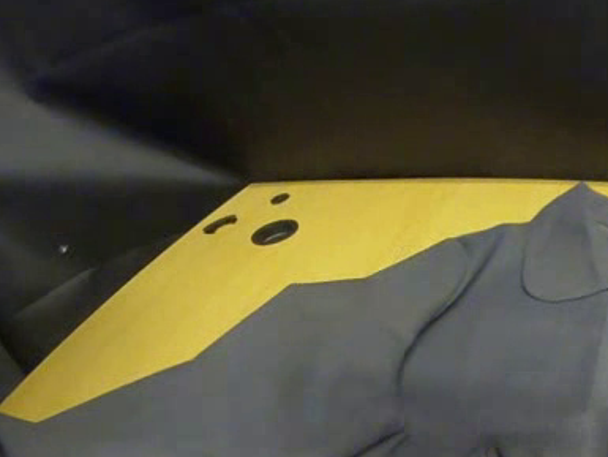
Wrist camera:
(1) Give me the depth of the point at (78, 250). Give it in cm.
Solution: The distance between the lens and the point at (78, 250) is 68.9 cm.
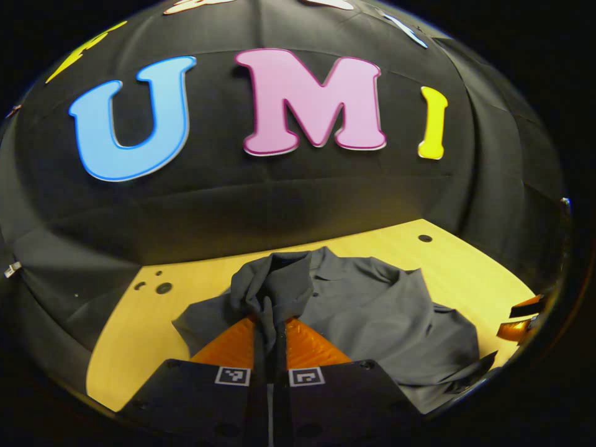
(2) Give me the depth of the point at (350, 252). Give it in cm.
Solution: The distance between the lens and the point at (350, 252) is 56.7 cm.
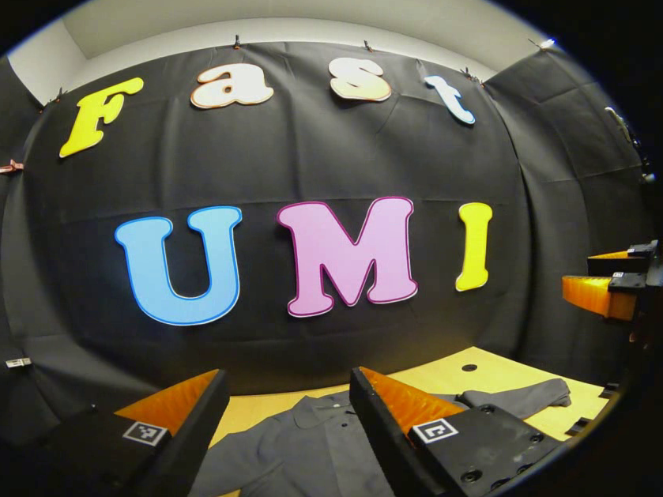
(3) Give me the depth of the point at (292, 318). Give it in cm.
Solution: The distance between the lens and the point at (292, 318) is 61.5 cm.
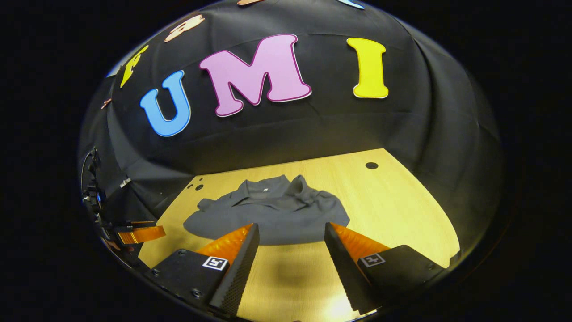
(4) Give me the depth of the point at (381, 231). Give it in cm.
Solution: The distance between the lens and the point at (381, 231) is 27.0 cm.
